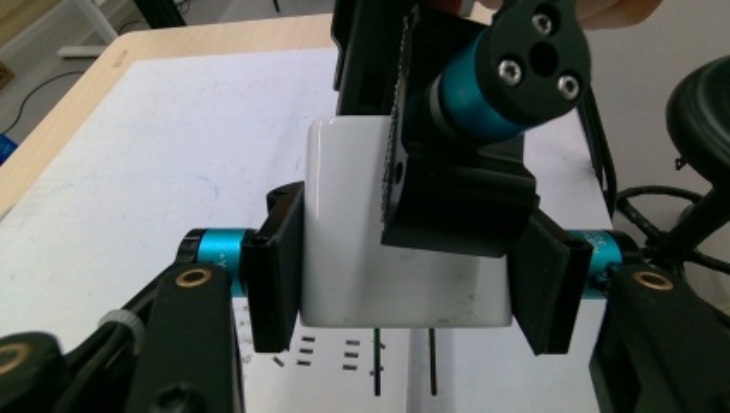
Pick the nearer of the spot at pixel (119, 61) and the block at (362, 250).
The closer one is the block at (362, 250).

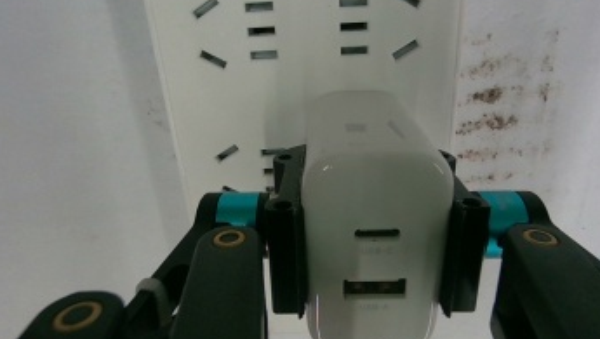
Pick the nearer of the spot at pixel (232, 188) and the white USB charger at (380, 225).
The closer one is the white USB charger at (380, 225).

